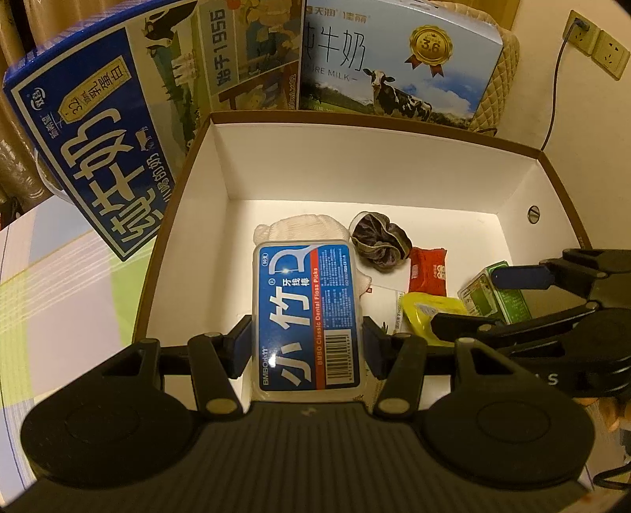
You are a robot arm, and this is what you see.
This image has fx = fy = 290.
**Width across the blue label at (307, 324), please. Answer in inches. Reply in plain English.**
The blue label at (307, 324) is approximately 1.8 in in width.

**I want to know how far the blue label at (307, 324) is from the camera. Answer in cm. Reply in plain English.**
The blue label at (307, 324) lies at roughly 13.3 cm from the camera.

